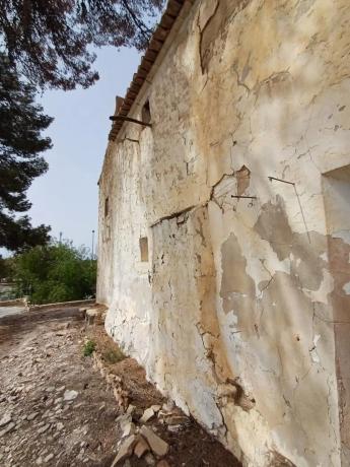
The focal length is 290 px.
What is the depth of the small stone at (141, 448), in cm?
222.7
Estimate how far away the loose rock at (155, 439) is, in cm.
226.0
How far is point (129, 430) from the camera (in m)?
2.492
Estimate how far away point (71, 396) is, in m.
3.285
